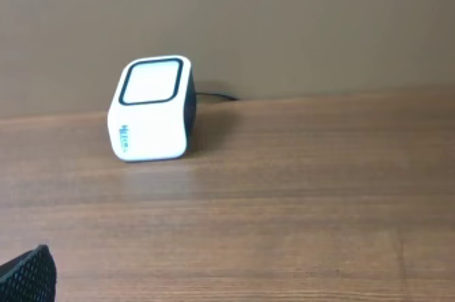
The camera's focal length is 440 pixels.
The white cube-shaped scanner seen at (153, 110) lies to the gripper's left.
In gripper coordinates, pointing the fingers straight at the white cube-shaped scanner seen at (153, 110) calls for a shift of 132 millimetres to the left and 136 millimetres down.
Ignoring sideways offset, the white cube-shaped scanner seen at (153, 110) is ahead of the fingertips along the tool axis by 379 millimetres.
